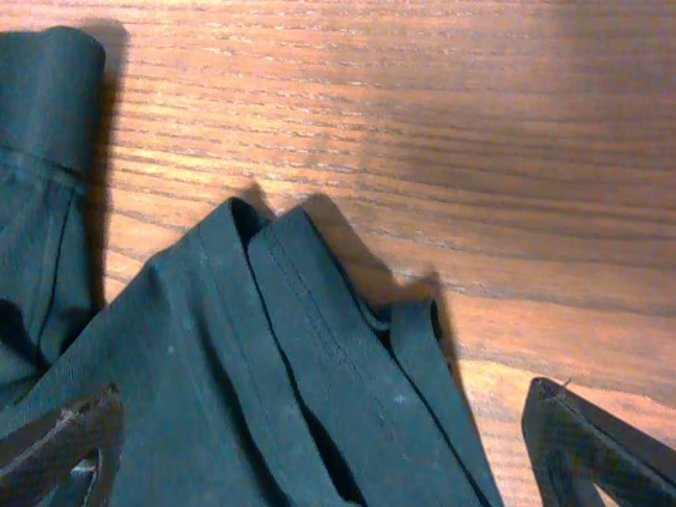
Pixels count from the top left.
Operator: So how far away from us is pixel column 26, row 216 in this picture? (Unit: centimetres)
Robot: Approximately 19.8 cm.
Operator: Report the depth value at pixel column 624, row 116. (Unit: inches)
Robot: Approximately 7.1 in.
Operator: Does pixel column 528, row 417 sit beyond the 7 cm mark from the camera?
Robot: yes
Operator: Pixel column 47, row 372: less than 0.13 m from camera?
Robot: no
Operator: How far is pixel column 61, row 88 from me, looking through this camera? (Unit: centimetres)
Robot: Maybe 19.7 cm.
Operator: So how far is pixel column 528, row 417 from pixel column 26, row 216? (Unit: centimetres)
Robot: roughly 21.2 cm
